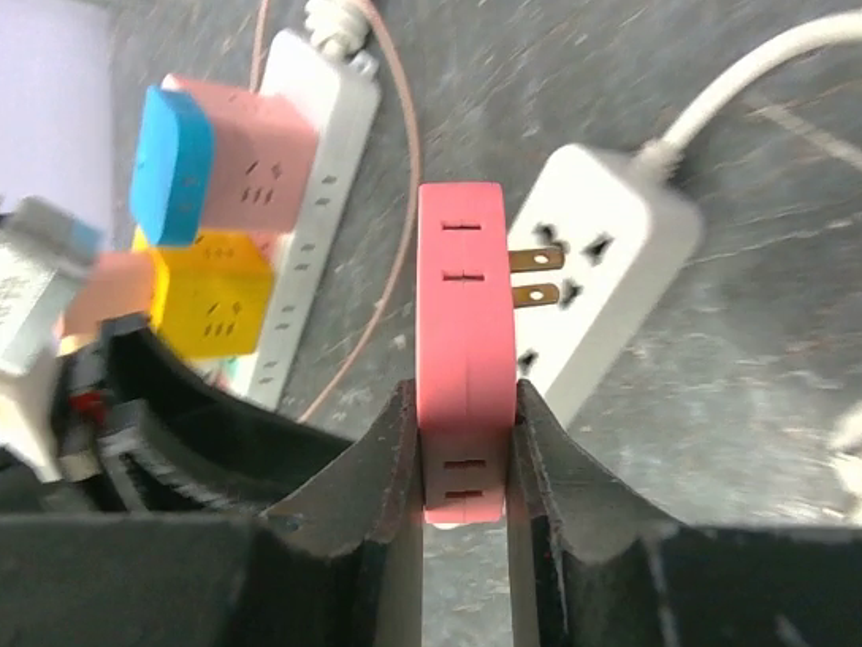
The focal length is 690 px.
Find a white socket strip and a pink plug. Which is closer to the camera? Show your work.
White socket strip: at (598, 267), depth ≈ 22.0 cm
Pink plug: at (461, 346), depth ≈ 11.5 cm
Compare the depths: 11.5 < 22.0
Closer: pink plug
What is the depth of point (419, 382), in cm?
11.5
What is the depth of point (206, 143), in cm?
29.5
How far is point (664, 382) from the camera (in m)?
0.237
